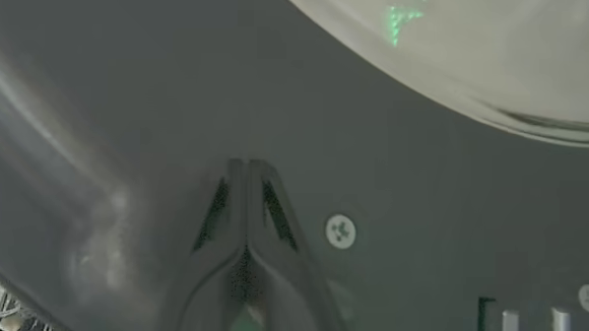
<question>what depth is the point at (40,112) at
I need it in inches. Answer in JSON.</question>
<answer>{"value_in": 4.1}</answer>
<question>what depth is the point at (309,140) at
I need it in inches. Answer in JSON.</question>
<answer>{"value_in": 5.1}</answer>
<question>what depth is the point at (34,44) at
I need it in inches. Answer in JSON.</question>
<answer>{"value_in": 4.1}</answer>
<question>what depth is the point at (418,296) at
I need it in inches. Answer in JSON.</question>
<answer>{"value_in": 5.3}</answer>
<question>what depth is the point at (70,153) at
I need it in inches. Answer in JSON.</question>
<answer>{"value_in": 4.2}</answer>
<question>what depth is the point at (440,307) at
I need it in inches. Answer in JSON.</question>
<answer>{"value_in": 5.3}</answer>
